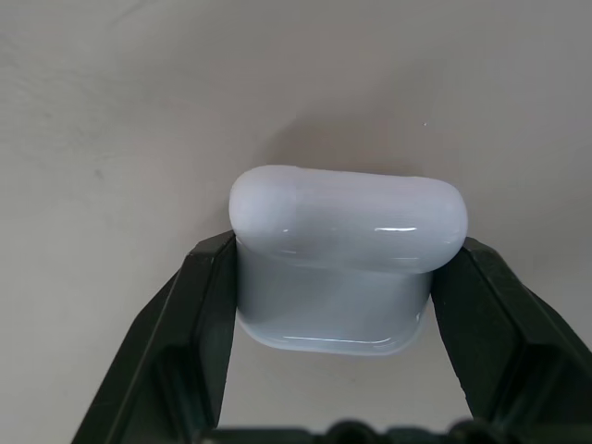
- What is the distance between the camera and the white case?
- 8 centimeters or so.
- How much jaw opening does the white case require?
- That'd be about 5 centimeters.
